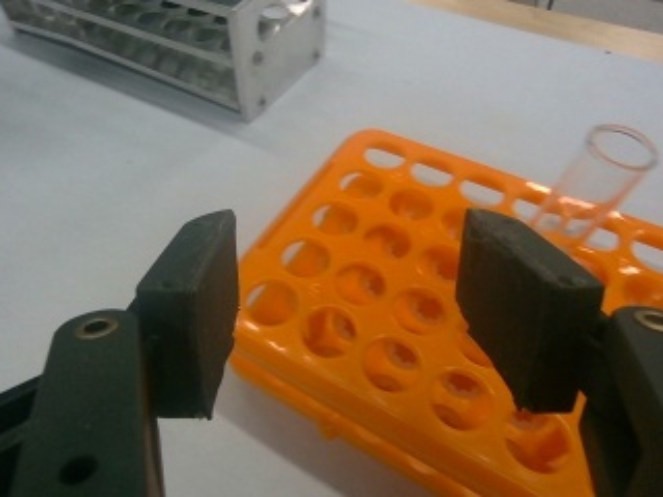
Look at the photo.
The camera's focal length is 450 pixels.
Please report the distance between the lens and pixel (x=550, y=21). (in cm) 43.0 cm.
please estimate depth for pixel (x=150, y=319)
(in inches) 2.9 in.
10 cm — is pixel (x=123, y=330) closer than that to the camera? Yes.
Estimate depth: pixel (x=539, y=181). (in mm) 264 mm.
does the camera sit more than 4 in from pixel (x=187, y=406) No.
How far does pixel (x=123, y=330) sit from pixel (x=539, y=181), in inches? 10.0 in.
